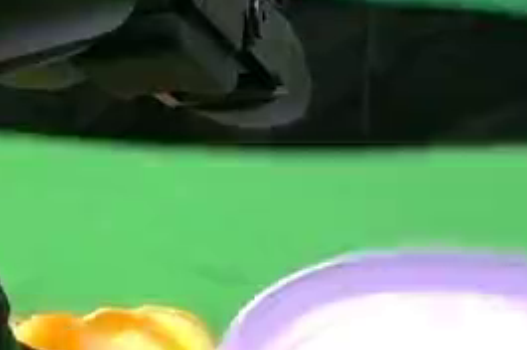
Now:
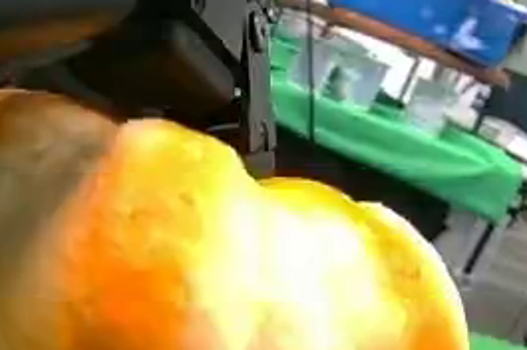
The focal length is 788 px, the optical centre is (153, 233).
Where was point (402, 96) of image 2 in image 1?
out of view
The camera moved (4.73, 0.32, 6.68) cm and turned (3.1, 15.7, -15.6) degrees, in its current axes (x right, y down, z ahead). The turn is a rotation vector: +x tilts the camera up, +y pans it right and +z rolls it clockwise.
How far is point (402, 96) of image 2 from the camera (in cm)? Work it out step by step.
In image 1: out of view, so can't triangulate
Estimated depth ≈ 97.2 cm
